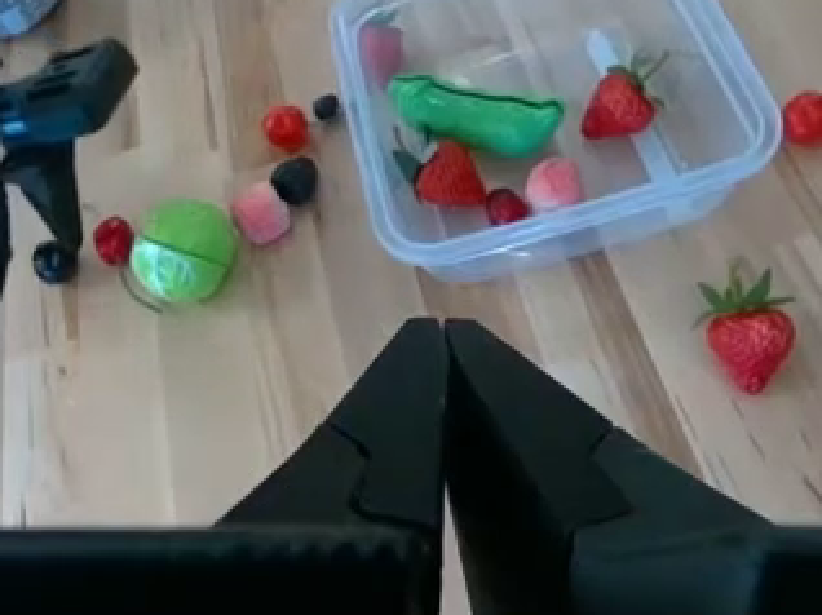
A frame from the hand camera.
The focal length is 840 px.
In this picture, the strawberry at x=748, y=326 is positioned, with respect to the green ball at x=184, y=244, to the right.
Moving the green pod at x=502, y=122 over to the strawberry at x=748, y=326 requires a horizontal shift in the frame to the right.
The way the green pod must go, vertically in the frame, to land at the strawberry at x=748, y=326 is down.
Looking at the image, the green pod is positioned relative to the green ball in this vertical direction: up.
